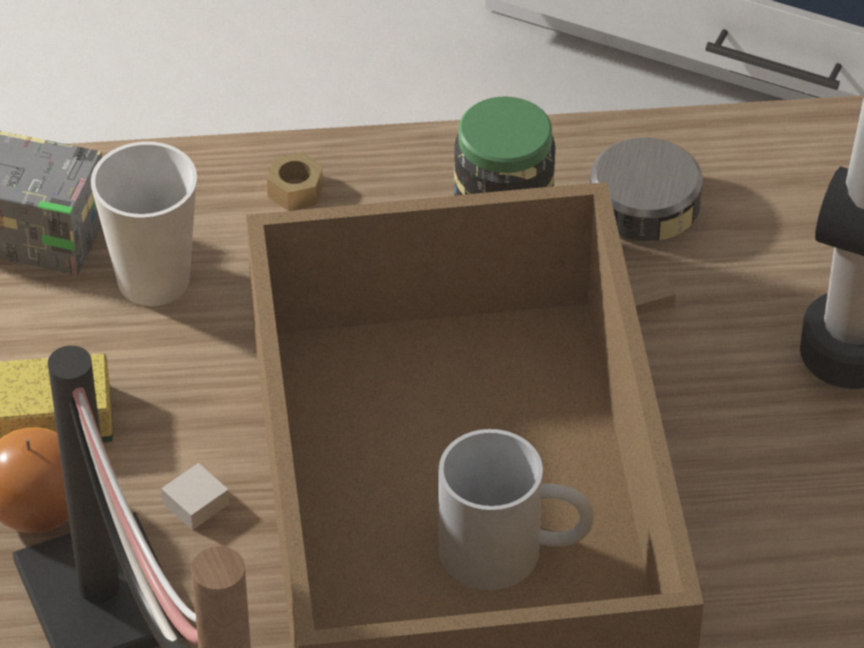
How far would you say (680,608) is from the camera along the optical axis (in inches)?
79.37

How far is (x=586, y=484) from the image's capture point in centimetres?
223.1

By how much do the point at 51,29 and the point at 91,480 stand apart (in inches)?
72.55

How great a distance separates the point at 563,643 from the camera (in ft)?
6.65

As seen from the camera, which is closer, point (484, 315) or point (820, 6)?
point (484, 315)

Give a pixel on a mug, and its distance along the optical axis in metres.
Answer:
[498,510], 2.103 metres

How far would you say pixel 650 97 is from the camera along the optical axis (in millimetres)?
3692

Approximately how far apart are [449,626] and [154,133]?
173.2 centimetres

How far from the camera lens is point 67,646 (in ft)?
6.96

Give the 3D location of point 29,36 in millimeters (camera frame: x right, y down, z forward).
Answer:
(-480, -343, 3762)

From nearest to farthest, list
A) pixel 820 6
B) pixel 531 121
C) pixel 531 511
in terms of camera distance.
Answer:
pixel 531 511
pixel 531 121
pixel 820 6

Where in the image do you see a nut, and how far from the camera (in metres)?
(294, 171), 2.429 metres

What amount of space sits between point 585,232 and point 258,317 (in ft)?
0.86

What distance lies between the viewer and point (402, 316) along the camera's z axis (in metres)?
2.33

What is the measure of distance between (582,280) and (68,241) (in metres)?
0.38

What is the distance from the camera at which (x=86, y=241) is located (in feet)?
7.78

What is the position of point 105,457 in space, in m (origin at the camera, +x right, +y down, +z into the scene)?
(-0.204, 0.083, 1.964)

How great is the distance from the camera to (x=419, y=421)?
2.27 metres

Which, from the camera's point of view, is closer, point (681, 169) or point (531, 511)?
point (531, 511)
